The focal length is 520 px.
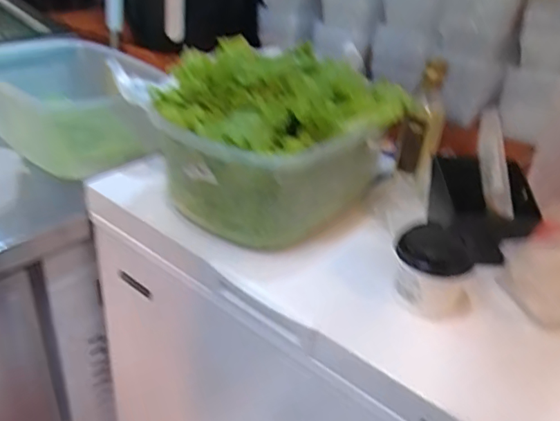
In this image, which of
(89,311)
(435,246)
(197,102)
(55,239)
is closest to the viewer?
(435,246)

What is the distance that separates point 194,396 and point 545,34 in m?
0.924

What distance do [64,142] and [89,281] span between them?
0.267 metres

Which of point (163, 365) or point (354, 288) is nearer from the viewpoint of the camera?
point (354, 288)

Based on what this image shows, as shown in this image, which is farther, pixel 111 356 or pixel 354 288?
pixel 111 356

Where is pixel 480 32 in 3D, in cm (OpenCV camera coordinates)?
(33.4, -29.5, 86.9)

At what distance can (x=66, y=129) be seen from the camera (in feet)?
3.009

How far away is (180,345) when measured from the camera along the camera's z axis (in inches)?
39.78

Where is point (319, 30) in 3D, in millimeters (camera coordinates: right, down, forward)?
(83, -379, 1103)

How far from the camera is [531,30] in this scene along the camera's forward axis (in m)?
0.841

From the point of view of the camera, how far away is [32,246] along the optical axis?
0.761m

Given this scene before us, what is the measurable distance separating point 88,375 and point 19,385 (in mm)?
115

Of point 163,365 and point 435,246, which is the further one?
point 163,365

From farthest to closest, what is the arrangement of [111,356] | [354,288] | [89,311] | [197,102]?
[111,356] > [89,311] > [354,288] > [197,102]

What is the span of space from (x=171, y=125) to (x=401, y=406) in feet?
1.354

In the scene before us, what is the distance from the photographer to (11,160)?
0.829 meters

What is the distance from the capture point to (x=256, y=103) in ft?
2.105

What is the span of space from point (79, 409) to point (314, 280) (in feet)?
1.944

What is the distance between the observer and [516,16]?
0.846 m

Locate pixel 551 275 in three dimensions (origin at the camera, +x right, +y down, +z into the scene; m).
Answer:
(0.322, 0.077, 0.620)

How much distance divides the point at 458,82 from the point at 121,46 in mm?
773

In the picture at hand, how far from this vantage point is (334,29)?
3.478 feet

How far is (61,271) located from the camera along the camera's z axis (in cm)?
82.4
